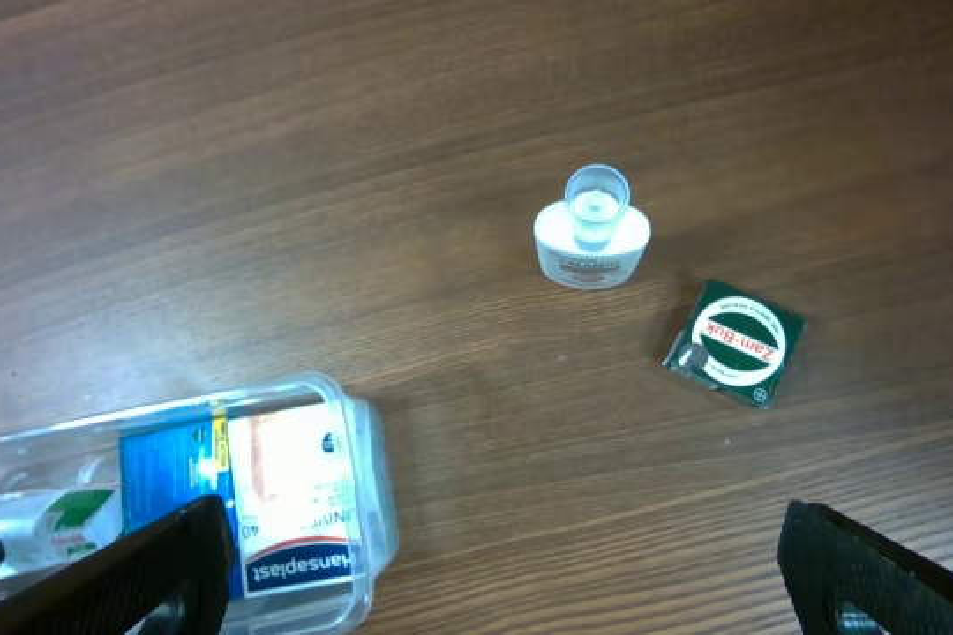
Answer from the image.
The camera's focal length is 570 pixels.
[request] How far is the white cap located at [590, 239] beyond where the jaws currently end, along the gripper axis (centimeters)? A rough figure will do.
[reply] That'd be 21 centimeters.
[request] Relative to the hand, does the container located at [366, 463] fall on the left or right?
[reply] Left, as far as I can tell.
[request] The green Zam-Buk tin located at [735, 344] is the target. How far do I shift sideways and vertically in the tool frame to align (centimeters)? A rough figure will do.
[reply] To line the gripper up with the green Zam-Buk tin located at [735, 344] in its own frame, it should move 13 centimeters right and 9 centimeters down.
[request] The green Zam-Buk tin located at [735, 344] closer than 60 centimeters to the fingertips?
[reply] yes
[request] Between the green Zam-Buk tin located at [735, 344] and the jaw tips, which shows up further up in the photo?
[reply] In the photo, the green Zam-Buk tin located at [735, 344] appears further up.
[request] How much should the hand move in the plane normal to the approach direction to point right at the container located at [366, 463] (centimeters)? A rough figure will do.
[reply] Aligning the claw with the container located at [366, 463] in the gripper frame takes 10 centimeters left and 16 centimeters down.
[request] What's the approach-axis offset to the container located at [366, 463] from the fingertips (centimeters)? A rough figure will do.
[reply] Around 22 centimeters to go.
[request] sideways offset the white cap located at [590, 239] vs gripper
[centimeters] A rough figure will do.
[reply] For the white cap located at [590, 239]: 3 centimeters right.
